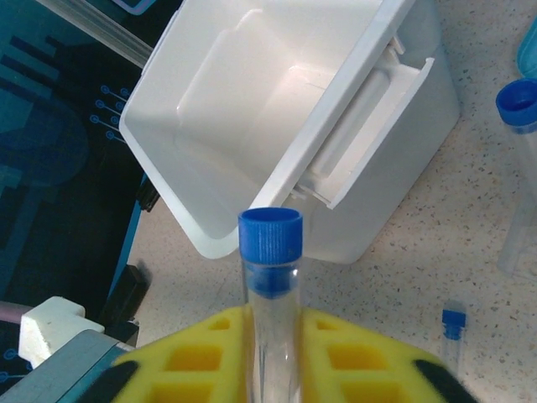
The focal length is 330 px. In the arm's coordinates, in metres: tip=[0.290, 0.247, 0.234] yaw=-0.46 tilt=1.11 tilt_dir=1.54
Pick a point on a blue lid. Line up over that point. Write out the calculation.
Blue lid: pixel (517, 96)
Spot straight below the gripper: (470, 357)
Error right in the picture ~ 0.076 m
Error up in the picture ~ 0.081 m
Picture right, in the arm's axes = (cos(yaw), sin(yaw)) = (cos(-0.46), sin(-0.46)) = (0.896, -0.444)
Picture up, in the arm's axes = (-sin(yaw), cos(yaw)) = (0.444, 0.896)
Move = error right * picture right + error up * picture up = 0.076 * (0.896, -0.444) + 0.081 * (0.444, 0.896) = (0.104, 0.039) m
Target = tip + move = (0.290, 0.247) + (0.104, 0.039) = (0.394, 0.286) m
Length of the move = sqrt(0.104**2 + 0.039**2) = 0.111 m
Lined up already (within 0.02 m)? 0.111 >= 0.02, so no
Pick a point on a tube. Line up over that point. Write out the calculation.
Tube: pixel (271, 230)
Spot straight below the gripper: (470, 357)
Error right in the picture ~ 0.020 m (measured in the arm's xy plane; from this camera angle, the point appears left of the landing spot)
Error up in the picture ~ 0.016 m
Picture right, in the arm's axes = (cos(yaw), sin(yaw)) = (cos(-0.46), sin(-0.46)) = (0.896, -0.444)
Picture up, in the arm's axes = (-sin(yaw), cos(yaw)) = (0.444, 0.896)
Move = error right * picture right + error up * picture up = 0.020 * (0.896, -0.444) + 0.016 * (0.444, 0.896) = (0.025, 0.005) m
Target = tip + move = (0.290, 0.247) + (0.025, 0.005) = (0.315, 0.252) m
Length of the move = sqrt(0.025**2 + 0.005**2) = 0.025 m
Lined up already (within 0.02 m)? 0.025 >= 0.02, so no
